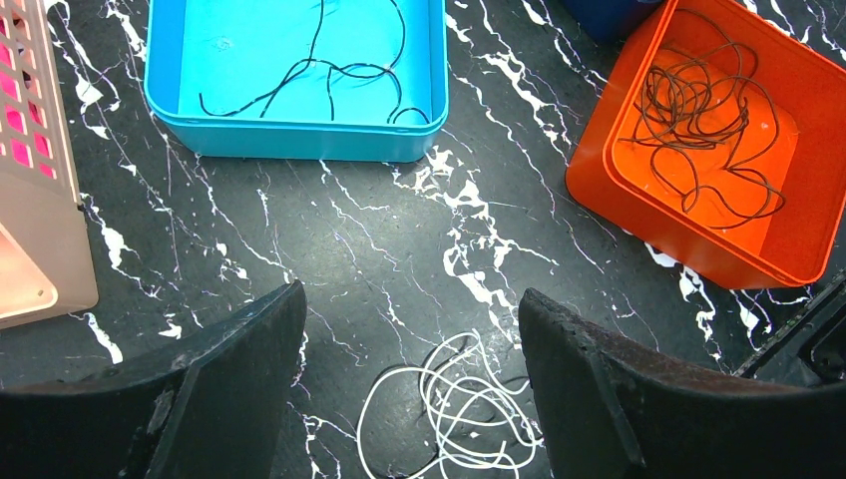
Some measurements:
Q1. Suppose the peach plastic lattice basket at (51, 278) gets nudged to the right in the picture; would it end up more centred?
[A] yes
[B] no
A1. A

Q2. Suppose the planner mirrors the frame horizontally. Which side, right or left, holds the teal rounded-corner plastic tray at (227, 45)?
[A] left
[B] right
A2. B

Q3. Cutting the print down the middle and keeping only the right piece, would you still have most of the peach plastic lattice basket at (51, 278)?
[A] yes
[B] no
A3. B

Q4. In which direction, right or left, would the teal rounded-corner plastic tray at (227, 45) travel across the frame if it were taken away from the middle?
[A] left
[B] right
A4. A

